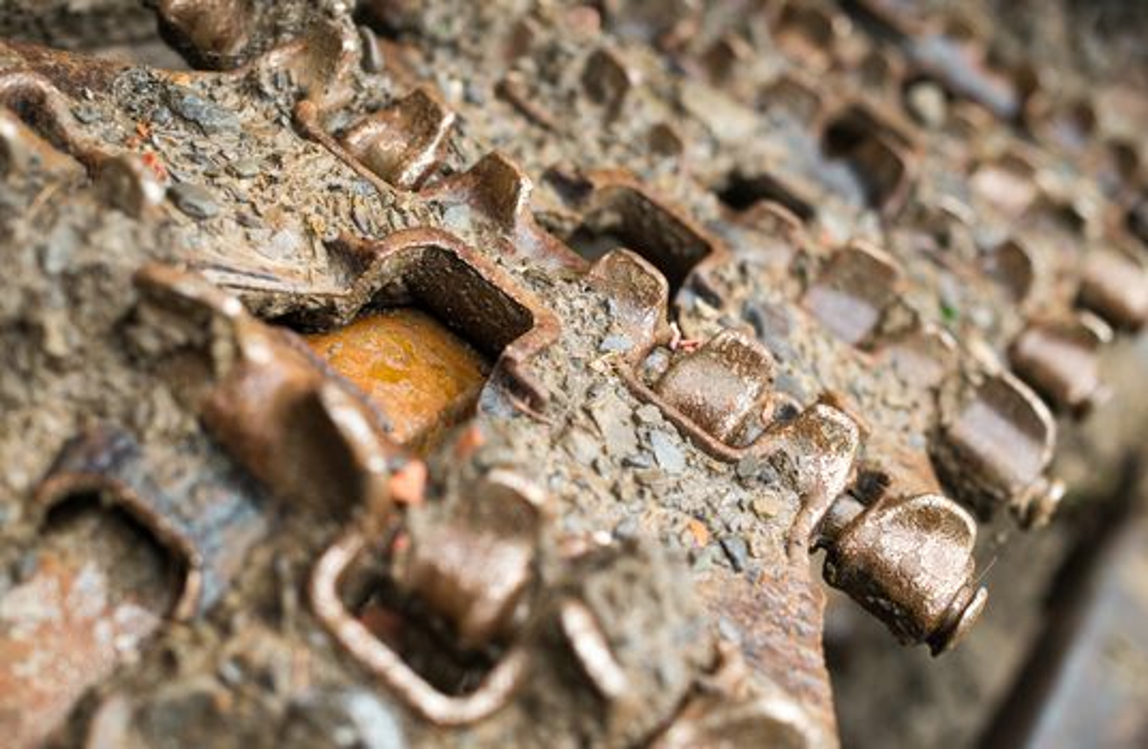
Query: Are the camera and the small pebble near (204, 112) separated by more than 32 inches?
[a] Yes
[b] No
Result: b
Query: How much is the distance from the point at (294, 488) to the small pebble near (204, 112)?
[a] 0.5 inches
[b] 1.1 inches
[c] 5.1 inches
[d] 2.4 inches
Result: c
Query: What's the depth of the point at (427, 484) in this frame?
[a] 4.1 inches
[b] 2.1 inches
[c] 16.7 inches
[d] 8.3 inches
Result: c
Query: From the viewpoint of this shot, is the point at (363, 495) under 10 inches away?
[a] No
[b] Yes
Result: a
Query: What's the camera depth reading for the point at (118, 277)?
[a] 16.7 inches
[b] 11.5 inches
Result: a
Query: Let me check the distance from the point at (427, 484) to the point at (118, 277).
[a] 5.3 inches
[b] 3.4 inches
[c] 2.2 inches
Result: b
Query: How much distance separates the camera from the point at (294, 488)?
[a] 16.6 inches
[b] 25.8 inches
Result: a
